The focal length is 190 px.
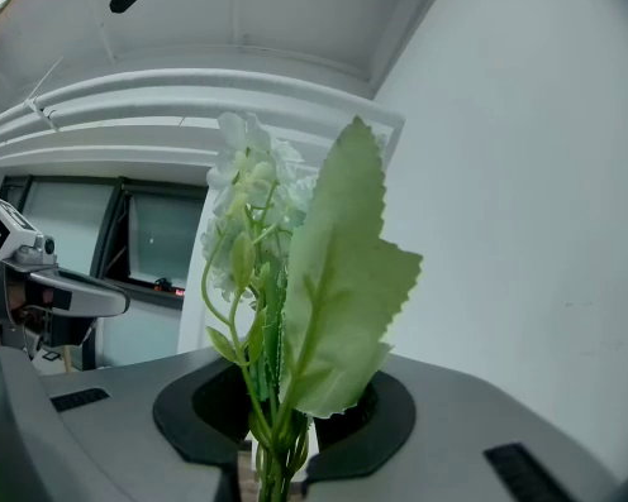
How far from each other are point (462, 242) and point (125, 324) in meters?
2.188

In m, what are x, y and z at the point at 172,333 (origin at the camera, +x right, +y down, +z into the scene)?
(-1.094, 0.677, 1.218)

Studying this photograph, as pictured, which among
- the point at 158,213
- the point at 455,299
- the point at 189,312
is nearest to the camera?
the point at 455,299

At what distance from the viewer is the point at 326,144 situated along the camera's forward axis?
46.16 inches

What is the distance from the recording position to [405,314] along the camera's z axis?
786 millimetres

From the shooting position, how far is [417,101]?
2.578 ft

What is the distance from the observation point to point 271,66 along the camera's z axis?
1.227 m

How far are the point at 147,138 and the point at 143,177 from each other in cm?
33.2

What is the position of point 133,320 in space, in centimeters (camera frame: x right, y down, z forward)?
(-144.4, 60.4, 112.2)

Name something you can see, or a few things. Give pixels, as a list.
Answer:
- stems (271, 474)
- leaf (342, 283)

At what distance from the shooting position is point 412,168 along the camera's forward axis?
33.64 inches

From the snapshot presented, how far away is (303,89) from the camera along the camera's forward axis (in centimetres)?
74.0

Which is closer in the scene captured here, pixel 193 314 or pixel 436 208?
pixel 436 208

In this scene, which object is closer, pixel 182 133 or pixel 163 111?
pixel 163 111

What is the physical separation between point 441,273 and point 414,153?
23.08 inches

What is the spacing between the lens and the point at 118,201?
1043 millimetres

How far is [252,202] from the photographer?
9.4 cm

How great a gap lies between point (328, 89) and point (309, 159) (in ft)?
1.834
